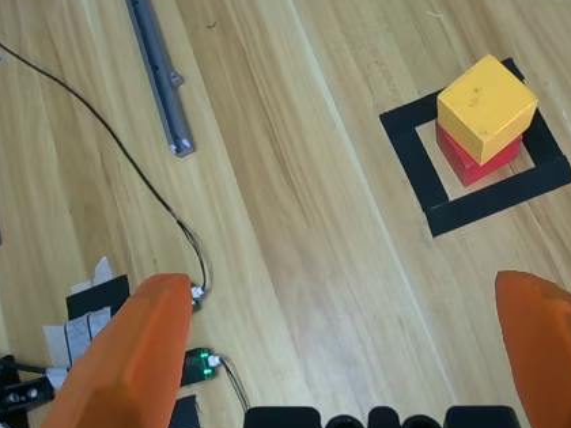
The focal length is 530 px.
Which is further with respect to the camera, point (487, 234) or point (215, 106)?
point (215, 106)

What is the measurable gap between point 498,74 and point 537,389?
0.228 m

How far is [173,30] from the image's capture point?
1.557 ft

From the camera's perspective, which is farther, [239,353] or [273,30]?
[273,30]

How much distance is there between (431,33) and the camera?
407 millimetres

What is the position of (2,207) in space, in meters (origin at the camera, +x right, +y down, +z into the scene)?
(-0.243, -0.005, 0.476)

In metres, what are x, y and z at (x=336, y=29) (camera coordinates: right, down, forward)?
(0.041, -0.145, 0.431)

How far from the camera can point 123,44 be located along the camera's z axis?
1.593 feet

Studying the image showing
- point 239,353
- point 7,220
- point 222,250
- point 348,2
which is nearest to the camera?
point 239,353

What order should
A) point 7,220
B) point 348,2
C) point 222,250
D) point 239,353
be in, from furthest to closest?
point 7,220 > point 348,2 > point 222,250 > point 239,353

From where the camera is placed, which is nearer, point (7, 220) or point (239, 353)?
point (239, 353)

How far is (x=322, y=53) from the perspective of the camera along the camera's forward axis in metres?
0.428

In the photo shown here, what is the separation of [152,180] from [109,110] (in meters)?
0.079

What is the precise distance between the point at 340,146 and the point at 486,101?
0.128 m

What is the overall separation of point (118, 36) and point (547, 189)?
376 millimetres

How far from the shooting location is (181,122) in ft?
1.423

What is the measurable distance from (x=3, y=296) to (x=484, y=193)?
1.282 feet

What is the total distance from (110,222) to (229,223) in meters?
0.102

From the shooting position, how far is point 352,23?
428 millimetres

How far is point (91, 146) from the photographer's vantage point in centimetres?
46.6

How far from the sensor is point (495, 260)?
0.349 m

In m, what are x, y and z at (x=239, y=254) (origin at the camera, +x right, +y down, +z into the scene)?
(-0.033, 0.031, 0.402)

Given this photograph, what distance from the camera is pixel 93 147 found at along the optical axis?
465mm
